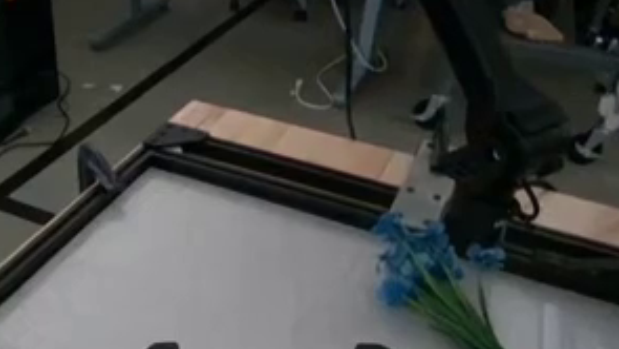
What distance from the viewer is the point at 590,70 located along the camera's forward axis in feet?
9.866

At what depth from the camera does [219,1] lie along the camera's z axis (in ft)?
12.894

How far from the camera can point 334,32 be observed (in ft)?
11.985

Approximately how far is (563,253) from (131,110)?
226.8 centimetres

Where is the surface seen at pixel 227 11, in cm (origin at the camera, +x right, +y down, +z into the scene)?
(-45.6, -87.1, 377.7)

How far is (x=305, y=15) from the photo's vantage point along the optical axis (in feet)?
12.587

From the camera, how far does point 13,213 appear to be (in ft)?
6.760

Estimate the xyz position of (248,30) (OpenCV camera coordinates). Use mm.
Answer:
(-327, -731, 3599)

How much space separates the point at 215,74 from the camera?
3124mm

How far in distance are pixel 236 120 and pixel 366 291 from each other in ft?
1.137

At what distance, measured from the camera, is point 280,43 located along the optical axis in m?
3.497

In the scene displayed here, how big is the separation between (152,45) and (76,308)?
2908mm

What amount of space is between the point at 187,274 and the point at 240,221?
0.103 m

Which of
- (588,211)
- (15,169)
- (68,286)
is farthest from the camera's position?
(15,169)

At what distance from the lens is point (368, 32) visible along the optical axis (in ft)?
10.435

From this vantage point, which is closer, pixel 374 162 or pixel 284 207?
pixel 284 207

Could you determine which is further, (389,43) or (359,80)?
(389,43)

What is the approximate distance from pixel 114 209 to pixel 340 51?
282.5 centimetres

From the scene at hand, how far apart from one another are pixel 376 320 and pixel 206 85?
2.499 meters

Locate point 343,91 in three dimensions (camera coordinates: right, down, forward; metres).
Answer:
(0.132, -0.354, 3.089)

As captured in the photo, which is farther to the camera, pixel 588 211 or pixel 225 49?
pixel 225 49

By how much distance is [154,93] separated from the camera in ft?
9.506

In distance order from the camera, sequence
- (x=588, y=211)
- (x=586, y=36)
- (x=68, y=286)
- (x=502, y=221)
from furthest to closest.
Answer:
1. (x=586, y=36)
2. (x=588, y=211)
3. (x=502, y=221)
4. (x=68, y=286)
